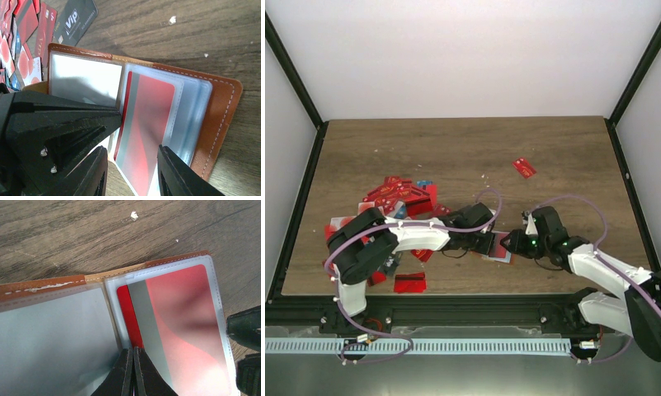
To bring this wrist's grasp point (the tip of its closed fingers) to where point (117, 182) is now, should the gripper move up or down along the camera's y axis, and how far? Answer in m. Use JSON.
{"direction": "down", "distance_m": 0.052}

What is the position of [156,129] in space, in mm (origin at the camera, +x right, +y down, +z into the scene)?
(19, 21, 109)

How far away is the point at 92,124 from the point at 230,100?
0.306 feet

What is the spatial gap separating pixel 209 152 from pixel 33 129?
0.355 feet

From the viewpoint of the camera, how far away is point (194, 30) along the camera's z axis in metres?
0.103

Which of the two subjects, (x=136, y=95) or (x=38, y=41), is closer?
(x=136, y=95)

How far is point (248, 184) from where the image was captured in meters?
0.091

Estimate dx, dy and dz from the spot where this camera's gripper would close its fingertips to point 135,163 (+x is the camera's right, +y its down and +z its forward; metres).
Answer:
(0.003, 0.017, 0.030)

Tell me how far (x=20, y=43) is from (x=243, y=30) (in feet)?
1.213

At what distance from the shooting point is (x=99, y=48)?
165mm

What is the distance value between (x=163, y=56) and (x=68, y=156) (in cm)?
10.8

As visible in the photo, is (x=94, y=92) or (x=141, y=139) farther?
(x=94, y=92)

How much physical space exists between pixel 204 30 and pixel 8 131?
129 mm

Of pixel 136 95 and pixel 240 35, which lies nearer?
pixel 240 35

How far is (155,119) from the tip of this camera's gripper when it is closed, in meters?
0.030

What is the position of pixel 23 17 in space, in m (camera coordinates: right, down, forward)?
(-0.192, -0.145, 0.284)

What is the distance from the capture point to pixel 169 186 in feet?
0.240

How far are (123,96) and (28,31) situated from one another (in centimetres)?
25.6

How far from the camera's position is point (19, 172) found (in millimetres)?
99

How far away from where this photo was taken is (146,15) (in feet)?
0.411

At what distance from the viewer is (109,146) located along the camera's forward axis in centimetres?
15.4

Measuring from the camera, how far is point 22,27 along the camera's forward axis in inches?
11.59

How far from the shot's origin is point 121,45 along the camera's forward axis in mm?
145

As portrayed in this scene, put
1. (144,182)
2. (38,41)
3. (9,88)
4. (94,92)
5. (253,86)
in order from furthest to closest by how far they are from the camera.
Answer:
(9,88), (38,41), (94,92), (144,182), (253,86)

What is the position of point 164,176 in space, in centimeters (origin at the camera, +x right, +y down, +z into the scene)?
(1.8, 4.0, 8.1)

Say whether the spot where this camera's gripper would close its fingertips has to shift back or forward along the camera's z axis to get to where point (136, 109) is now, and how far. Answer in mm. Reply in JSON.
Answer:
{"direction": "forward", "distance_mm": 28}

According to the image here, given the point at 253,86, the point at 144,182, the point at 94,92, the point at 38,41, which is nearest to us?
the point at 253,86
